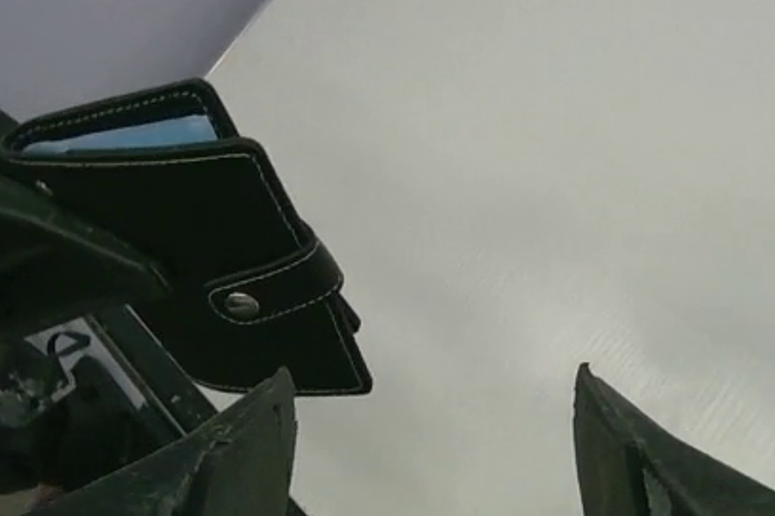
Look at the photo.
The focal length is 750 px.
lateral correction for the black card holder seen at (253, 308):
left
the black card holder depth value:
9 in
